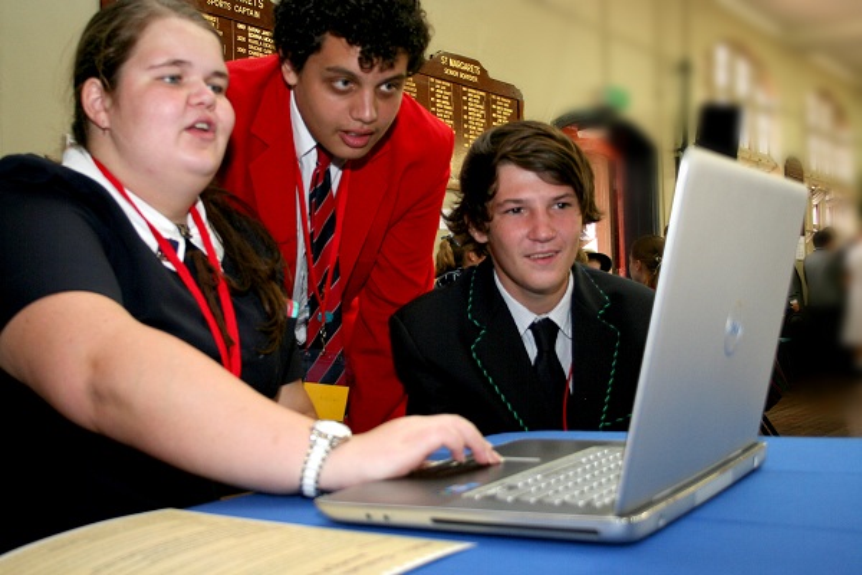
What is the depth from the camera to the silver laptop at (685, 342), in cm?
65.4
